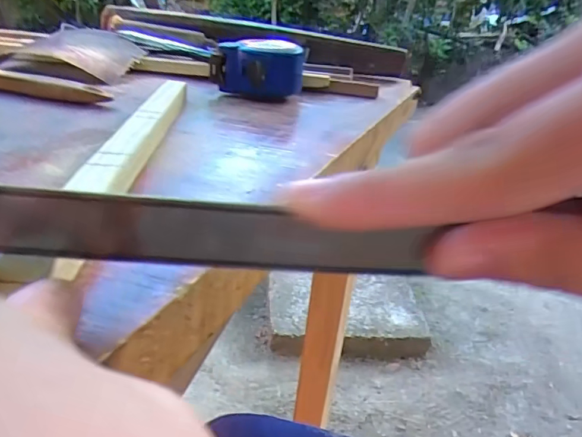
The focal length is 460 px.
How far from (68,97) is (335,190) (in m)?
0.26

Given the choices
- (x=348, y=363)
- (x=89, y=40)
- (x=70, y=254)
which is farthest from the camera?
(x=348, y=363)

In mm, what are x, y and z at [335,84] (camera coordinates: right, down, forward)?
(42, -126, 430)

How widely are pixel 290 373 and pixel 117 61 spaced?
1143mm

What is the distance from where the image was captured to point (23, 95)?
306 millimetres

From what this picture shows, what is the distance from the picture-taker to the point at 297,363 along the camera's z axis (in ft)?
4.47

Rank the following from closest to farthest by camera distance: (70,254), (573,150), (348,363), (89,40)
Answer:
(573,150) → (70,254) → (89,40) → (348,363)

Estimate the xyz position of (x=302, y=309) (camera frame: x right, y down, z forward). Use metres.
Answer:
(0.037, 0.287, 1.450)

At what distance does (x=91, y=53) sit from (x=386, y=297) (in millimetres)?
1334

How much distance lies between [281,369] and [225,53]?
3.760 ft

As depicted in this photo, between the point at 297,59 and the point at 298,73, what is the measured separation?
1.1 cm

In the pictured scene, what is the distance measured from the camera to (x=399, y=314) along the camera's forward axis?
1.48 metres

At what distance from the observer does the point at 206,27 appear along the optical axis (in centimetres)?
52.4

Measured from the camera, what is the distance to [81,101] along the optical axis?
0.997 ft

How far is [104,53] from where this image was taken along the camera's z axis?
0.39 m

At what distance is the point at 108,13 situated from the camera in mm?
536

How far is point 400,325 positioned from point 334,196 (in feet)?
4.65

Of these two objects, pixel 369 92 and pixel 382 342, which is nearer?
pixel 369 92

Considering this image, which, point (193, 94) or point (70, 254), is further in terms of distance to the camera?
point (193, 94)

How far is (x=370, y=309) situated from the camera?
1.49 metres

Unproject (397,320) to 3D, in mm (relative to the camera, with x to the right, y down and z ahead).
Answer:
(341, 326, 1463)

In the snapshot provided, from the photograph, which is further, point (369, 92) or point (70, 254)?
point (369, 92)

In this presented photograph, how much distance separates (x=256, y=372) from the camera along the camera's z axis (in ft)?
4.37
